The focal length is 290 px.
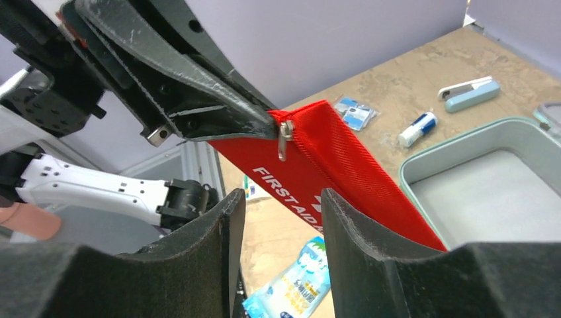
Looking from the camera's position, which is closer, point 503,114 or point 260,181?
point 260,181

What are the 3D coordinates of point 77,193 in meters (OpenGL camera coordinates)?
(-0.312, -0.045, -0.425)

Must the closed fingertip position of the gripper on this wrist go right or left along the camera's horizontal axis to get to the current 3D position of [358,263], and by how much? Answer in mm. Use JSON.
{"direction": "right", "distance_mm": 21}

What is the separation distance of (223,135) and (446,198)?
0.43 meters

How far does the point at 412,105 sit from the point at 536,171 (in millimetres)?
251

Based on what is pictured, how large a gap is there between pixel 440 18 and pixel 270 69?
452 mm

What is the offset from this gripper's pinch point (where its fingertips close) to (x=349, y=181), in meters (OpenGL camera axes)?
(0.037, 0.005, -0.010)

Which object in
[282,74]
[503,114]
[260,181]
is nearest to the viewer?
[260,181]

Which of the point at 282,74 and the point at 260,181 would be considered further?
the point at 282,74

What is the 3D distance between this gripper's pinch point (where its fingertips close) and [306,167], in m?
0.04

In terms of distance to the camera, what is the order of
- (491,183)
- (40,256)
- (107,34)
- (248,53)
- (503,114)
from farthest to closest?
(248,53)
(503,114)
(491,183)
(107,34)
(40,256)

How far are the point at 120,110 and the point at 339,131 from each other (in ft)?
2.18

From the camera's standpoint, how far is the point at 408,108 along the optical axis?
61.9 cm

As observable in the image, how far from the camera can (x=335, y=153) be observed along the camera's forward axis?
151mm

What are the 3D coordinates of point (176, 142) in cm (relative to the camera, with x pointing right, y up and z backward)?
(-29.4, 5.6, -77.0)

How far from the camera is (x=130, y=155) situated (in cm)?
75.8

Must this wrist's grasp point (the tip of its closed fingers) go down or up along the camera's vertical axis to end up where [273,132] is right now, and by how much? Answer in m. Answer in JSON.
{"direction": "up", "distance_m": 0.033}

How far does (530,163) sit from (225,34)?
1.994 feet

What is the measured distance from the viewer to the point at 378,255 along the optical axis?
0.07 m

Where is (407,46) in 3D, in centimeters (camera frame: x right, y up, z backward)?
(32.0, 30.7, -74.9)

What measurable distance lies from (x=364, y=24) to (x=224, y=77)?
61.6 cm

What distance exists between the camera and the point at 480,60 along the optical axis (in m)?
0.64

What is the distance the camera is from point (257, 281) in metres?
0.50

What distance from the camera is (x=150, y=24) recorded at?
16.5 centimetres

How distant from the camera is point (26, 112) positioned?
255 millimetres

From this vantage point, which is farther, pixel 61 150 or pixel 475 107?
pixel 61 150

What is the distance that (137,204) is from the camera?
444 millimetres
